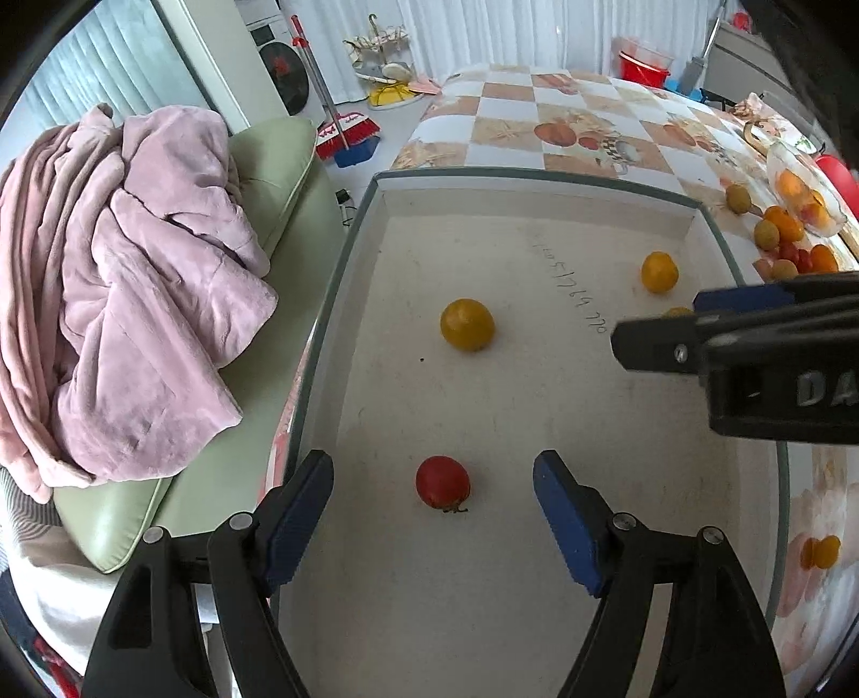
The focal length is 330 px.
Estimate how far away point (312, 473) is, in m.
0.097
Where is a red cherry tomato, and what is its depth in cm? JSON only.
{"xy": [443, 483], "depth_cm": 11.4}
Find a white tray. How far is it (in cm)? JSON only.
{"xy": [409, 600], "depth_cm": 11.2}
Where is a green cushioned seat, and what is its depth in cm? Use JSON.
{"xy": [290, 204], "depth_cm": 55.8}
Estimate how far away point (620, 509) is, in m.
0.114
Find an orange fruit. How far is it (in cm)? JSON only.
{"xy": [466, 321], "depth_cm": 14.0}
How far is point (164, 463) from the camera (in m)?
0.313
